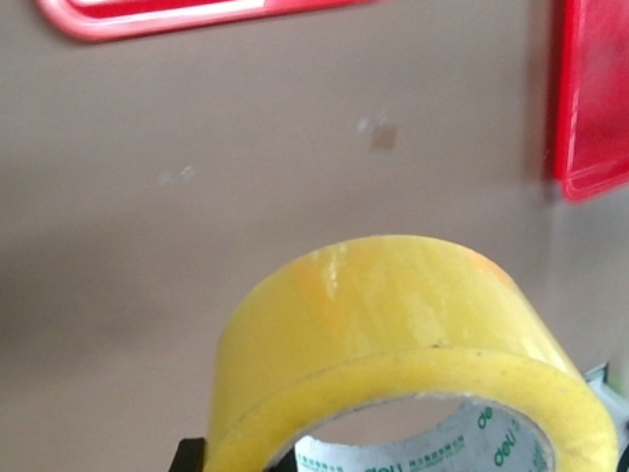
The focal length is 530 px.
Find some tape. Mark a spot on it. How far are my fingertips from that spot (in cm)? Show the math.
Where the fingertips would meet: at (237, 469), depth ≈ 16.4 cm
Tape: at (374, 320), depth ≈ 12.2 cm
Forward = object depth − fingertip depth = 12.2 − 16.4 = -4.2 cm
Right of the fingertips ≈ 3.4 cm
Down from the fingertips ≈ -5.0 cm
Straight-line distance = √(forward² + right² + down²) = √((-4.2)² + 3.4² + (-5.0)²) = 7.4 cm
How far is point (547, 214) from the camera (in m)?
0.725
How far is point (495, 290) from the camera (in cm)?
13.6
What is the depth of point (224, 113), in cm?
47.9
